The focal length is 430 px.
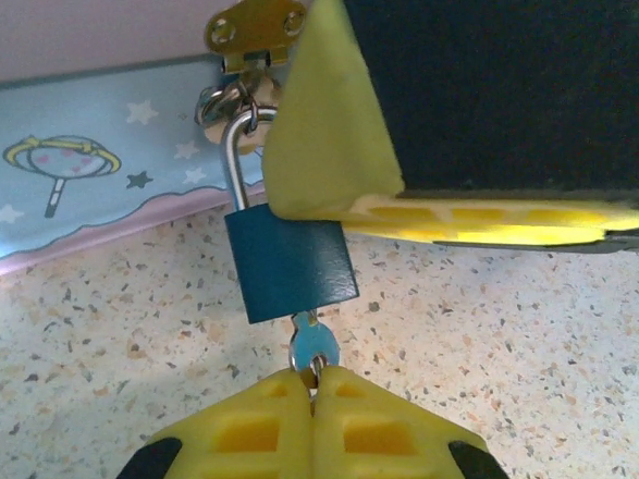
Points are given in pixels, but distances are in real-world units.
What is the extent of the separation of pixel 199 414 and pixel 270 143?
0.164 ft

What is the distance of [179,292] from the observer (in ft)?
0.385

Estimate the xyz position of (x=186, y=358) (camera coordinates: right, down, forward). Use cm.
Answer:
(-3.4, 3.1, 10.8)

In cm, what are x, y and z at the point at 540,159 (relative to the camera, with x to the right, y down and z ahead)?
(2.5, -0.9, 4.7)

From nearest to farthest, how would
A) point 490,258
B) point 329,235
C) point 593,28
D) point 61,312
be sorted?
point 593,28 < point 329,235 < point 61,312 < point 490,258

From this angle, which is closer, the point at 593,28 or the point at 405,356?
the point at 593,28

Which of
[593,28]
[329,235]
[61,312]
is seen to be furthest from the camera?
[61,312]

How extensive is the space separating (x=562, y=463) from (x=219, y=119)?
129 millimetres

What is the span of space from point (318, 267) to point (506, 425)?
3.09 inches

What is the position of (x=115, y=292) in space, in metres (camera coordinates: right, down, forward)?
(-0.055, 0.014, 0.113)

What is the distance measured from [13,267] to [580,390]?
168 mm

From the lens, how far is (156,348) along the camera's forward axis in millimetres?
108

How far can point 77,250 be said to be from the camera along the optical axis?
0.116m

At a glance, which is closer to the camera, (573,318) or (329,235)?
(329,235)

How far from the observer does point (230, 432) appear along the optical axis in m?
0.071

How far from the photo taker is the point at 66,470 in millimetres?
90

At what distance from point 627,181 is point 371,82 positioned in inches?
1.22

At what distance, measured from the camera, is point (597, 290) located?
156 millimetres

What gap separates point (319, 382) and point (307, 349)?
1.2 cm

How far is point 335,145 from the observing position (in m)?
0.061

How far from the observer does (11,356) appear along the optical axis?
9.9 cm

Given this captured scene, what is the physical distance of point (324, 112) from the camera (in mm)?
62

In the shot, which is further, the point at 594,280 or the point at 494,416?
the point at 594,280
